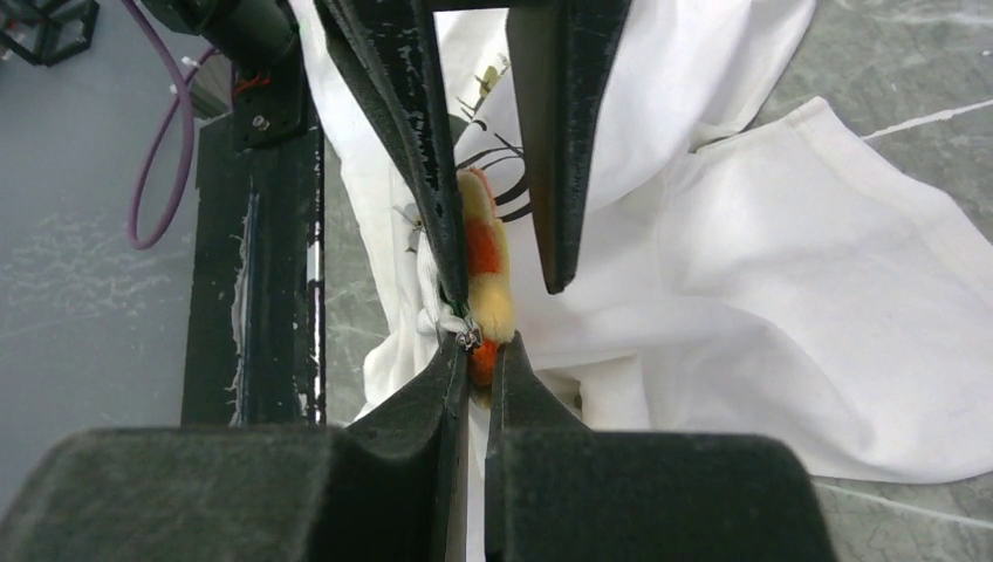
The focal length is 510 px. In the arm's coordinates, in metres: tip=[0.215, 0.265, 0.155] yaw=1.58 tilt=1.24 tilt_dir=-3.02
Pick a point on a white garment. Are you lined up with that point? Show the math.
White garment: at (774, 307)
Where the gripper would land, going straight down: (486, 342)
Error right in the picture ≈ 0.102 m
Error up in the picture ≈ 0.042 m
Picture right, in the arm's axes = (cos(yaw), sin(yaw)) = (cos(1.58), sin(1.58)) = (-0.009, 1.000)
Picture up, in the arm's axes = (-sin(yaw), cos(yaw)) = (-1.000, -0.009)
Move = error right × picture right + error up × picture up = 0.102 × (-0.009, 1.000) + 0.042 × (-1.000, -0.009) = (-0.043, 0.102) m
Target = tip + move = (0.215, 0.265) + (-0.043, 0.102) = (0.172, 0.367) m
Length of the move = √((-0.043)² + 0.102²) = 0.111 m
Lined up (within 0.02 m)? 0.111 ≥ 0.02, so no
